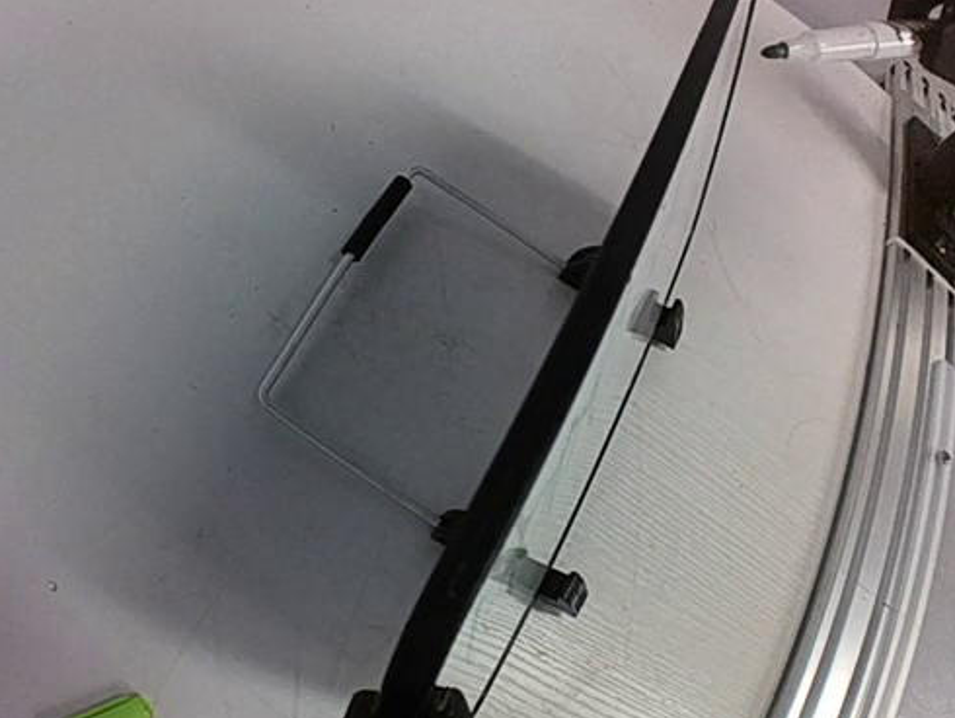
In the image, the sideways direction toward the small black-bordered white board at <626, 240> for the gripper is right.
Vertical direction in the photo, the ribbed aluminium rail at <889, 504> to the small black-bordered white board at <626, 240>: up.
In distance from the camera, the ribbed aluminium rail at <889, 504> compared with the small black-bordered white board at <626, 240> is farther.
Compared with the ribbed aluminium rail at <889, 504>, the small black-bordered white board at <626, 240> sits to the left in the photo.
